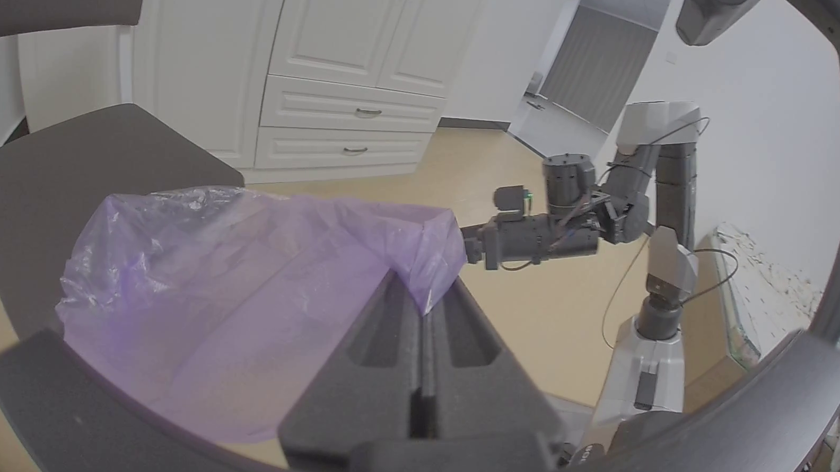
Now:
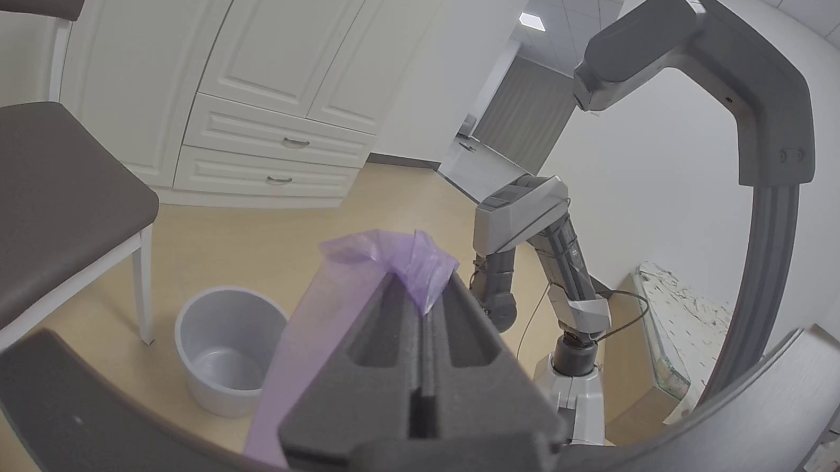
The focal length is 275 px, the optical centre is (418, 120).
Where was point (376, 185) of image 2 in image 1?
[448, 148]
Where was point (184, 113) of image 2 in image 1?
[257, 96]
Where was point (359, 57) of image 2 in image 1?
[422, 20]
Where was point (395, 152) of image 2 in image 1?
[464, 115]
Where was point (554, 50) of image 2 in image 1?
out of view
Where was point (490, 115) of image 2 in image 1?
[556, 71]
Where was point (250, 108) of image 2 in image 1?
[320, 84]
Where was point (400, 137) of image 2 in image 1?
[468, 100]
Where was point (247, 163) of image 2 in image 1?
[323, 137]
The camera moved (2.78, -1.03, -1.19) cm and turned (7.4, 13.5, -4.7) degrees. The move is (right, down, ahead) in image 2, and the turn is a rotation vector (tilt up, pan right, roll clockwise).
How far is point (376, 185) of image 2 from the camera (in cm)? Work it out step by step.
Match in image 1: (448, 148)
Lens distortion: small
Without the rotation = (448, 148) rotated by (-7.4, -13.5, 4.7) degrees = (379, 185)
Shift in x = 379 - 376 = 3 px, too small to triangulate
Depth by eye ≈ 188.2 cm
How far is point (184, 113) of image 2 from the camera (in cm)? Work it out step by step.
Match in image 1: (257, 96)
Lens distortion: too large to triangulate
Depth by eye ≈ 66.9 cm
